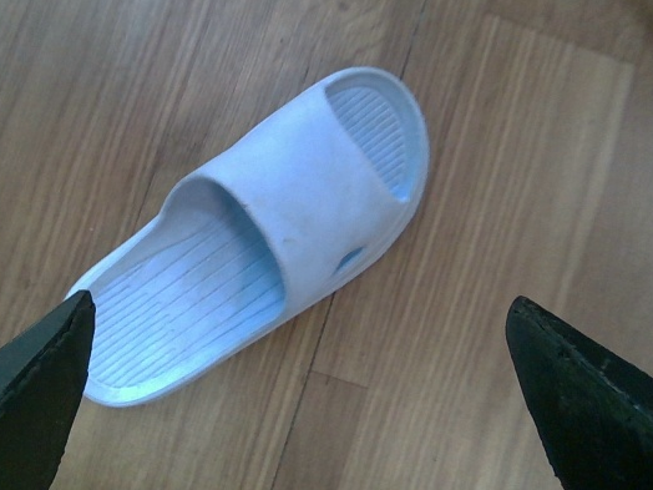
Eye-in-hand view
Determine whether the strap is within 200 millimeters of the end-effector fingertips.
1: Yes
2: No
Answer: 1
